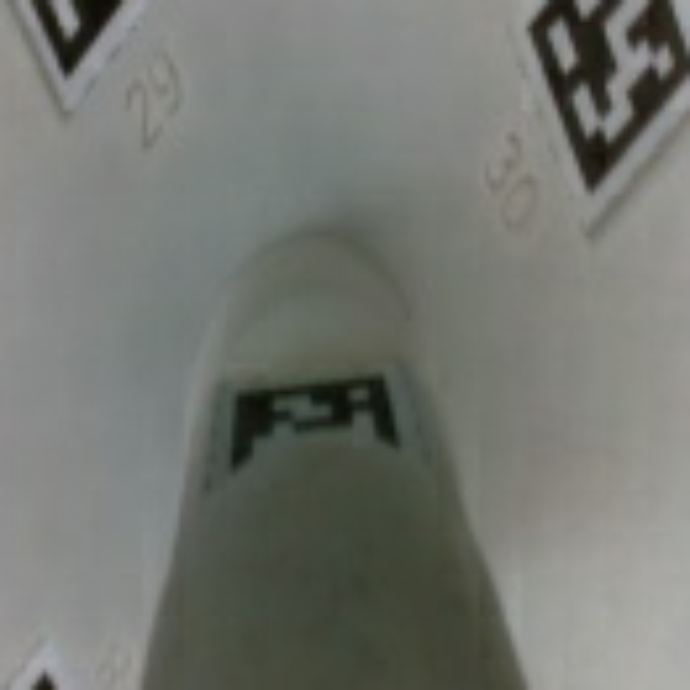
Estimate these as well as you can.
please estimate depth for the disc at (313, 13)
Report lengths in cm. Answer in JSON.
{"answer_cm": 13.7}
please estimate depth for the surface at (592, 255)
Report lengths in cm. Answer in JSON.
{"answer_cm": 14.8}
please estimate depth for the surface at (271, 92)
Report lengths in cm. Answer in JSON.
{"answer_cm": 13.8}
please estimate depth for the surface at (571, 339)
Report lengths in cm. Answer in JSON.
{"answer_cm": 15.0}
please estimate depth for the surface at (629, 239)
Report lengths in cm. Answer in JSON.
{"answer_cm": 14.8}
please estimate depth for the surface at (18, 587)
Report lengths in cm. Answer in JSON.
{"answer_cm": 14.6}
